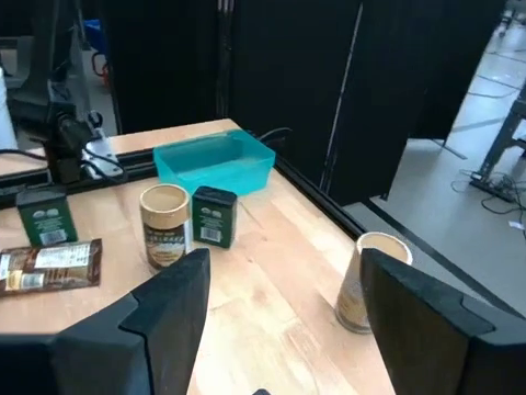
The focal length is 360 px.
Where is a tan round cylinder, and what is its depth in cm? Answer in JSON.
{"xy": [352, 314], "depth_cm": 40.5}
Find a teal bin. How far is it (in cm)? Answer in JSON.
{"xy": [223, 160], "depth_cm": 68.9}
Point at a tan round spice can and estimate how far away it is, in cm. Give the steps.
Position in the image: (164, 199)
Edges: (142, 227), (189, 225)
Size in the image = sqrt((189 - 142)^2 + (227 - 225)^2) = 47 px
Real size: about 5.5 cm
Distance from the camera = focal length * real size / size in the image = 360 * 5.5 / 47 = 42.1 cm
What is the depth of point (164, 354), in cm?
6.8
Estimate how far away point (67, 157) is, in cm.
56.0
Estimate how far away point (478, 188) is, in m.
2.336
